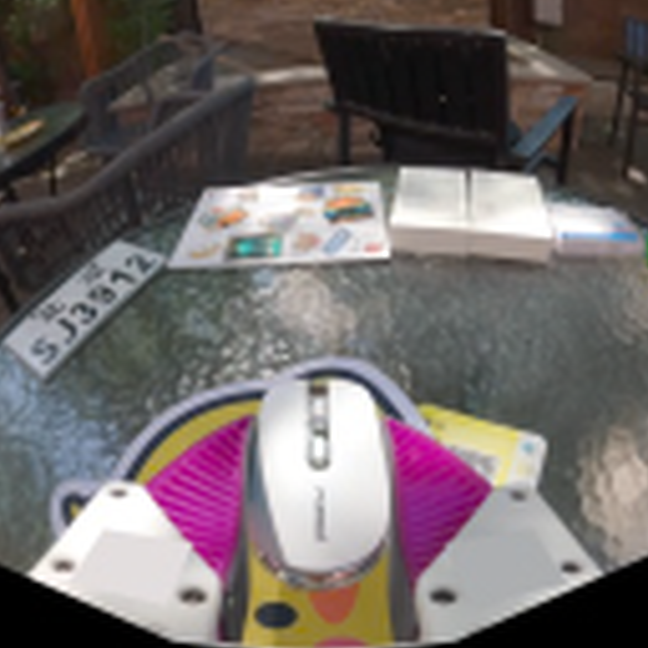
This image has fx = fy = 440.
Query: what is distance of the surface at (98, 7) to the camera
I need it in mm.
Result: Roughly 2352 mm
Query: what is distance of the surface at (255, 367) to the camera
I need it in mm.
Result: Roughly 319 mm
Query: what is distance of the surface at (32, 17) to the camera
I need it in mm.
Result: Roughly 2466 mm
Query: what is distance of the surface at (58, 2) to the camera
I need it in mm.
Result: Roughly 2425 mm
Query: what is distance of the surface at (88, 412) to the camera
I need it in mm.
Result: Roughly 292 mm
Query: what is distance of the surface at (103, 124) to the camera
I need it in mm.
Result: Roughly 1812 mm
